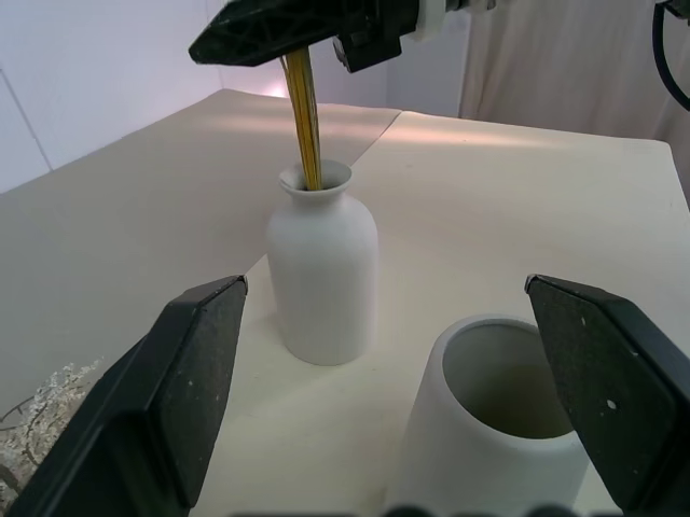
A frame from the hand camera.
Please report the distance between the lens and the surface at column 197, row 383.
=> 7.0 cm
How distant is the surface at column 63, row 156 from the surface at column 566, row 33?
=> 111.5 cm
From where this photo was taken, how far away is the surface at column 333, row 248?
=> 27.4 cm
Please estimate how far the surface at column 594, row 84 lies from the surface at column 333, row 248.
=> 107.4 cm
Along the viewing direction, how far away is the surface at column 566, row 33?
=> 102.8 cm
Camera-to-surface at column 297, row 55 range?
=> 18.1 cm
